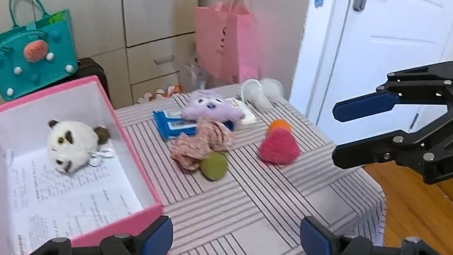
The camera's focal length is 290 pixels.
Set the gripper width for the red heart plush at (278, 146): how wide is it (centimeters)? 6.5
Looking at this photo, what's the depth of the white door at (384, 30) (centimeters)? 84.0
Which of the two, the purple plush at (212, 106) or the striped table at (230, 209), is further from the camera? purple plush
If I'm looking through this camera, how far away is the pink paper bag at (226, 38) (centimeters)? 92.5
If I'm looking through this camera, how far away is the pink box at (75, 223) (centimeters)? 33.8
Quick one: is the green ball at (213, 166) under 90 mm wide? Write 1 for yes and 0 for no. 1
